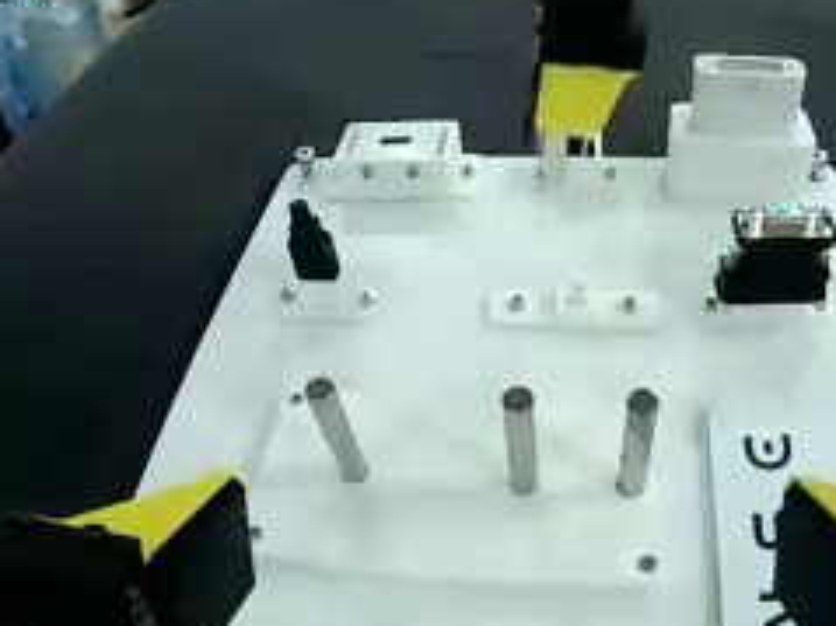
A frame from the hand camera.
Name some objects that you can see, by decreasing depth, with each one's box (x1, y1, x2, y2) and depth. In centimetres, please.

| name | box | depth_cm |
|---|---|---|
| metal peg | [304, 378, 371, 483] | 18.1 |
| metal peg | [500, 385, 539, 497] | 17.6 |
| metal peg | [616, 388, 658, 497] | 17.2 |

